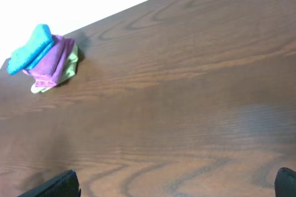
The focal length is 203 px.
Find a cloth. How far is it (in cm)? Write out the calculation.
Pixel: (33, 49)
Opposite edges: (10, 74), (50, 30)
Span in pixels = √((50 − 10)² + (74 − 30)²) = 59 px
True span ≈ 16.8 cm
Depth = focal length × true span ÷ span in pixels = 203 × 16.8 ÷ 59 = 57.8 cm
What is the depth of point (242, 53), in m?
0.399
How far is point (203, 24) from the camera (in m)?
0.485
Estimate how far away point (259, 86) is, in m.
0.352
